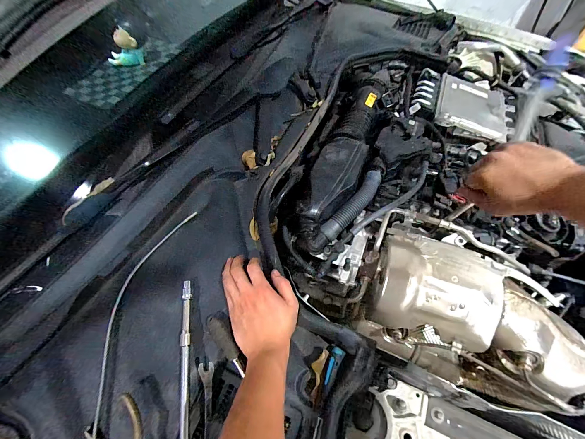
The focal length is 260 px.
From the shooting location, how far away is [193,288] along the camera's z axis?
404 millimetres

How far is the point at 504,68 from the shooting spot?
873mm

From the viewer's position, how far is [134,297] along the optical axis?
39.7 cm

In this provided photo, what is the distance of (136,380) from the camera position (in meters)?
0.364

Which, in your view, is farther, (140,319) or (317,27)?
(317,27)

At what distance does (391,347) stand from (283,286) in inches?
13.78

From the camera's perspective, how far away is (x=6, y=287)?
0.397 m

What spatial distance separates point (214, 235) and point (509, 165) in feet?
1.438

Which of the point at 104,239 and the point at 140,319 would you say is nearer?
the point at 140,319

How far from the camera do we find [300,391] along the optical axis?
0.358 meters

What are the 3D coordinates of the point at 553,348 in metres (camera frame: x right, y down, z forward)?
(0.455, 0.225, 0.446)

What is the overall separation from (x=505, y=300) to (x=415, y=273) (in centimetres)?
15.1

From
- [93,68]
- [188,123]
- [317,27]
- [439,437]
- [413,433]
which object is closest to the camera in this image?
[413,433]

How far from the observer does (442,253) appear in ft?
1.565

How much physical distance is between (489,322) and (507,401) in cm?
23.2

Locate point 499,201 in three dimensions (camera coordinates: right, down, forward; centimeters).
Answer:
(25.7, -2.2, 31.7)

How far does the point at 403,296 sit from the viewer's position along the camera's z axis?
448 millimetres

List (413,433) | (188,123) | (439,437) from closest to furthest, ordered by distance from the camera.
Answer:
(413,433) < (439,437) < (188,123)

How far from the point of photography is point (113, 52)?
62.4 centimetres

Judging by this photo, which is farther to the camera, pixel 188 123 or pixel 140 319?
pixel 188 123

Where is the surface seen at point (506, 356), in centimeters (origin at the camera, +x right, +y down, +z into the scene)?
(40.0, 25.6, 47.9)

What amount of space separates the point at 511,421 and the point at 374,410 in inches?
12.36

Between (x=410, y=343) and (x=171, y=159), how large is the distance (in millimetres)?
626
